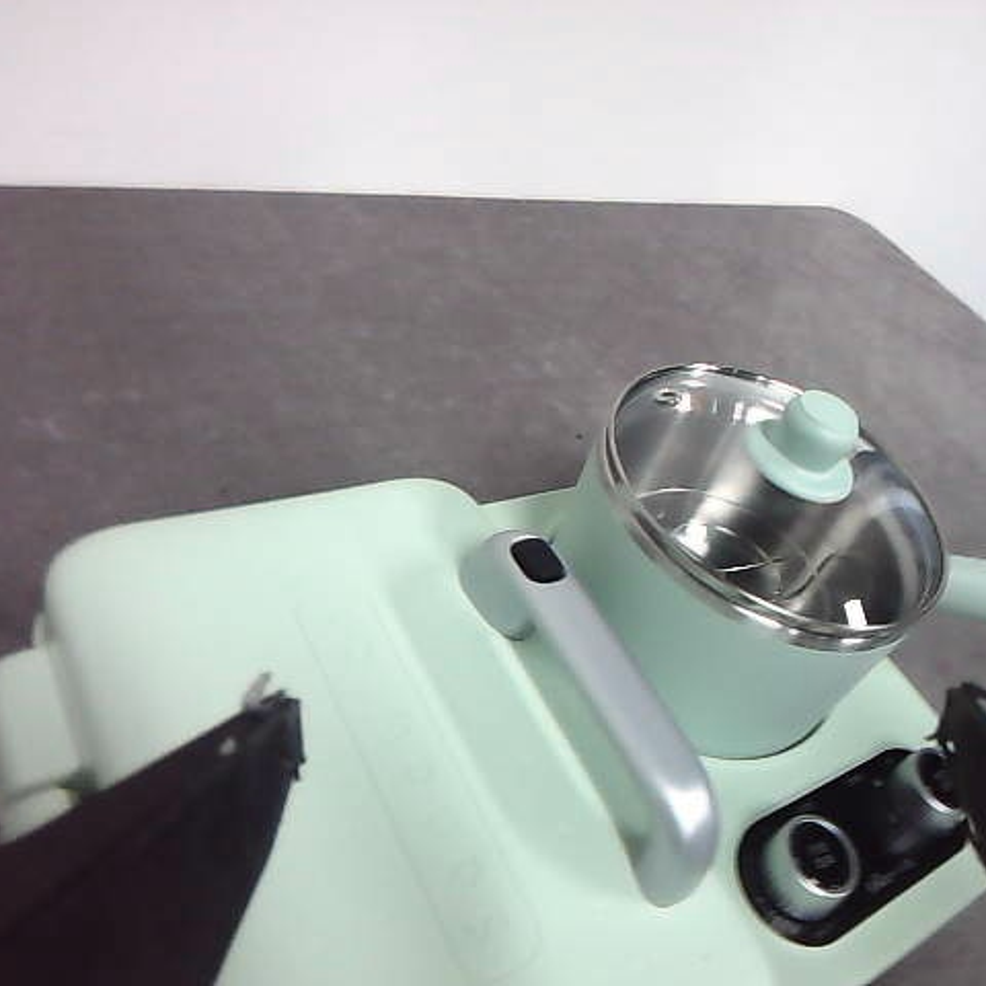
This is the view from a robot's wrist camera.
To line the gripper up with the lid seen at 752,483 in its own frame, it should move 5 centimeters to the right and 6 centimeters down.
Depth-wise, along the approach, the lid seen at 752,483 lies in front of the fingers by 25 centimeters.
